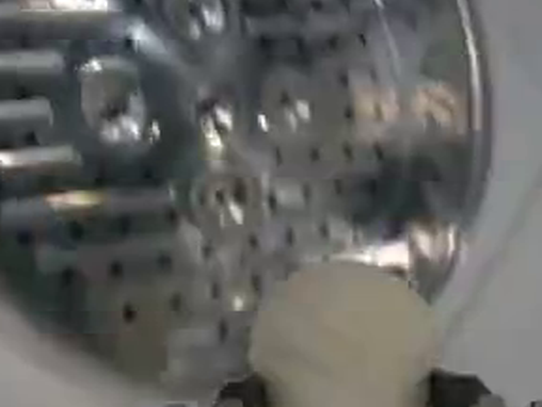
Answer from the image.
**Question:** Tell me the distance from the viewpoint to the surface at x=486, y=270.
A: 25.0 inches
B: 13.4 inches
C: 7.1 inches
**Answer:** A

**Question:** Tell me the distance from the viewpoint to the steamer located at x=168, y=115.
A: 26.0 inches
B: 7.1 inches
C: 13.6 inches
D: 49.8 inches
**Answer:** C

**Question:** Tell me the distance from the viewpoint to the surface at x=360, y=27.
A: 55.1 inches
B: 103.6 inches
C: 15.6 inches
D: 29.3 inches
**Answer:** C

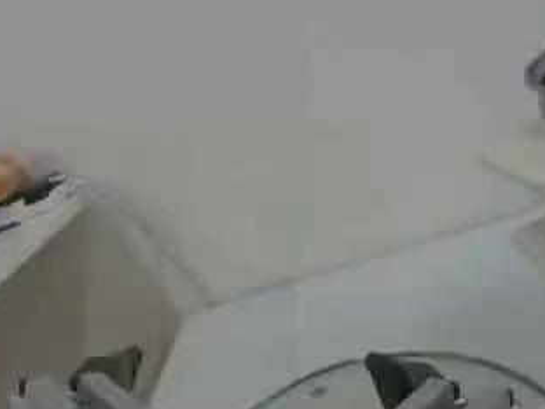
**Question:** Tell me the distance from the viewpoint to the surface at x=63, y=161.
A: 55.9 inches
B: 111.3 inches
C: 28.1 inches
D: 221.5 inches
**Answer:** C

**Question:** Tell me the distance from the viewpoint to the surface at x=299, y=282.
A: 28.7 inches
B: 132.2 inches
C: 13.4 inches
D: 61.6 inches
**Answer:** A

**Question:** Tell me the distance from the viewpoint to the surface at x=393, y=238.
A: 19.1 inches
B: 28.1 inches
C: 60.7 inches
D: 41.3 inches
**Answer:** B

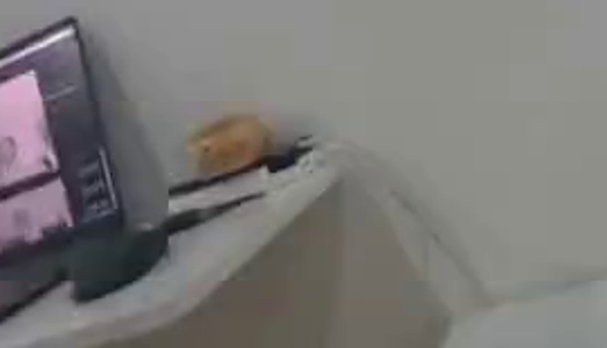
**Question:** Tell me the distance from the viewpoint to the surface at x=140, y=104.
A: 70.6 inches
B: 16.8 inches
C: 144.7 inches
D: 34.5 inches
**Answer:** D

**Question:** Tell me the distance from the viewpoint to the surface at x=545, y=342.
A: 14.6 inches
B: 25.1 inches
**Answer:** B

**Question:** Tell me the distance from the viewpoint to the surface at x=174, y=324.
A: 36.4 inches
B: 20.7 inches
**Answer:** A

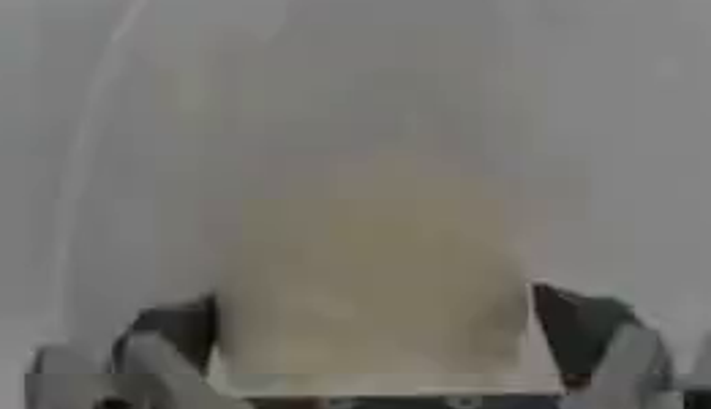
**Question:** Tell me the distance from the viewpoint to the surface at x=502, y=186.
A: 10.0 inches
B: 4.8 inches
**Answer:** A

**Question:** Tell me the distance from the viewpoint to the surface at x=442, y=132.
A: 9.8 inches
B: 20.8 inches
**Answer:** A

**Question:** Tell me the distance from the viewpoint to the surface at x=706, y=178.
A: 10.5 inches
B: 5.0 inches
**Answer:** A

